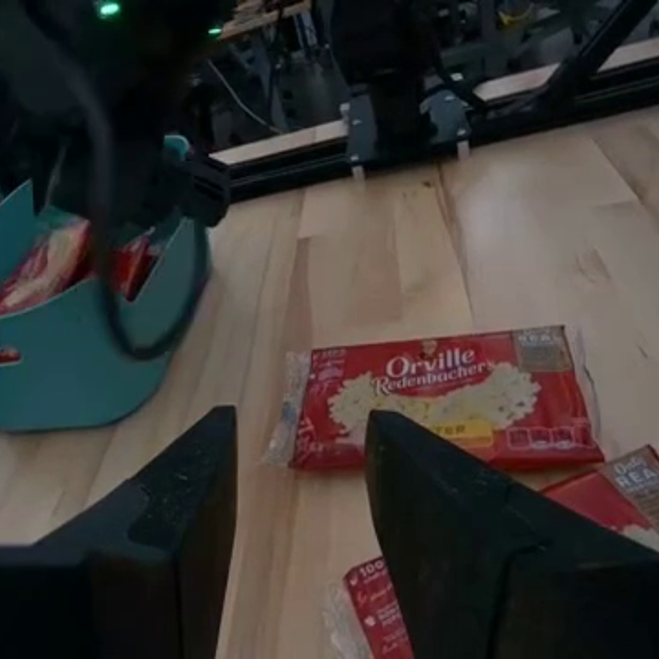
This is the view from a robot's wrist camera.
gripper advance to level with the red popcorn bag at column 491, row 385 (millimetres)	209
left or right the red popcorn bag at column 491, row 385	right
